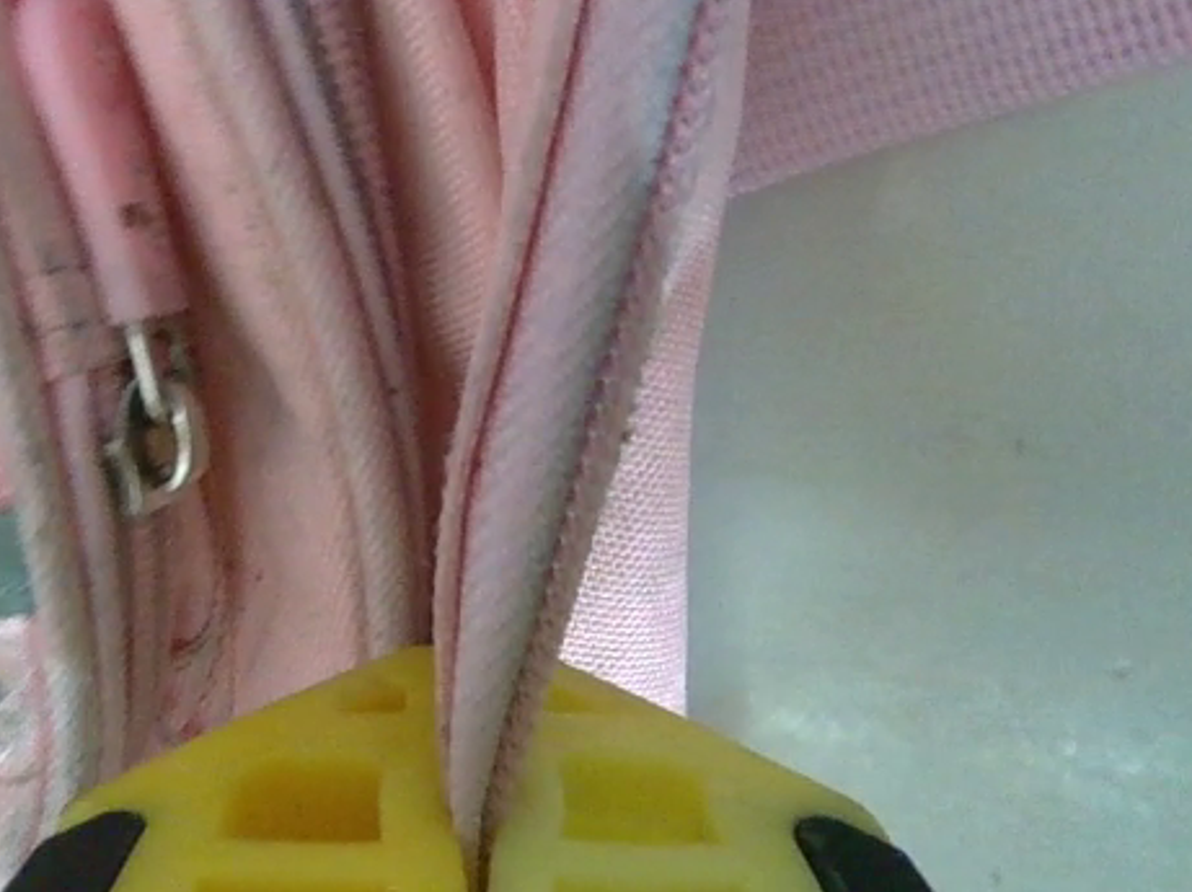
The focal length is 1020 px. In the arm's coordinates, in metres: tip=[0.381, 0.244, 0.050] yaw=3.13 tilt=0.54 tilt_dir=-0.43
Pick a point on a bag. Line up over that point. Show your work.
Bag: pixel (135, 99)
Where the gripper would land: (552, 611)
Error right in the picture: about -0.042 m
Error up in the picture: about 0.054 m
Picture right, in the arm's axes = (cos(yaw), sin(yaw)) = (cos(3.13), sin(3.13)) = (-1.000, 0.012)
Picture up, in the arm's axes = (-sin(yaw), cos(yaw)) = (-0.012, -1.000)
Move = error right * picture right + error up * picture up = -0.042 * (-1.000, 0.012) + 0.054 * (-0.012, -1.000) = (0.041, -0.055) m
Goal = tip + move = (0.381, 0.244) + (0.041, -0.055) = (0.422, 0.189) m
Length of the move = sqrt(0.041^2 + (-0.055)^2) = 0.069 m
Lined up to begin with (within 0.02 m)? 0.069 >= 0.02, so no
